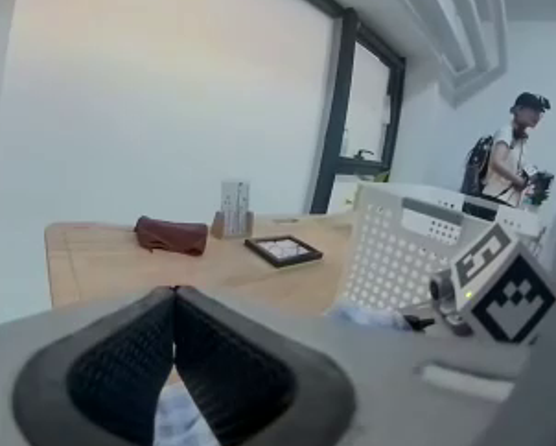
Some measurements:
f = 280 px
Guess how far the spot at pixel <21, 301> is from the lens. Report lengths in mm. I'd estimate 702 mm.
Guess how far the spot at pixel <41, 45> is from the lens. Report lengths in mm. I'd estimate 474 mm.
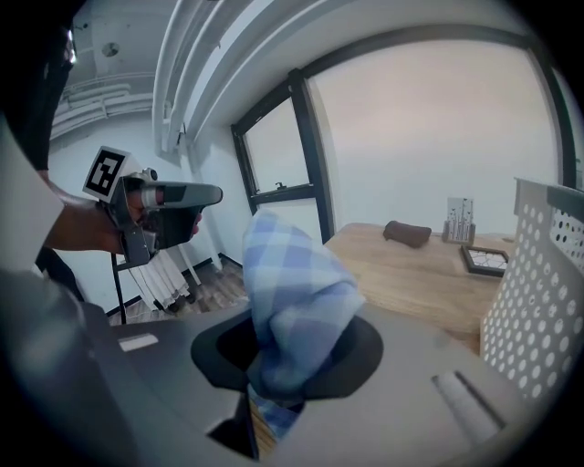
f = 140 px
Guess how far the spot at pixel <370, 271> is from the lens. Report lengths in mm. I'd estimate 289 mm.
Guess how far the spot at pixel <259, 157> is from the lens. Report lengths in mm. I'd estimate 1259 mm.
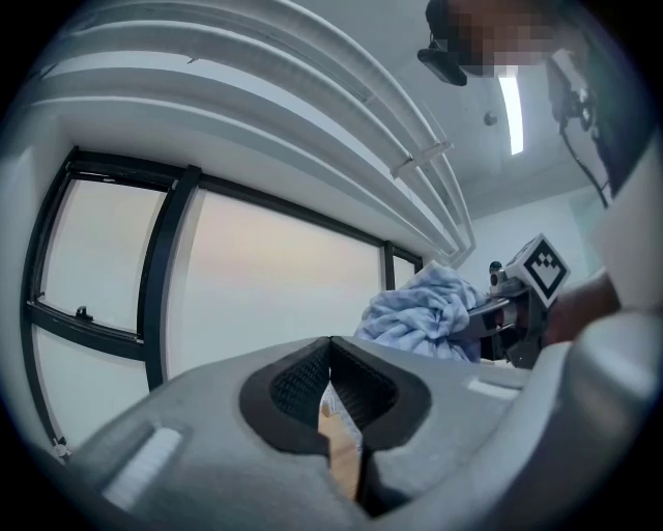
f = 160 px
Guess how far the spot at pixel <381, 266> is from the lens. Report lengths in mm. I'd estimate 1526 mm.
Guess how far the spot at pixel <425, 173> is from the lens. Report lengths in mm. I'd estimate 2014 mm.
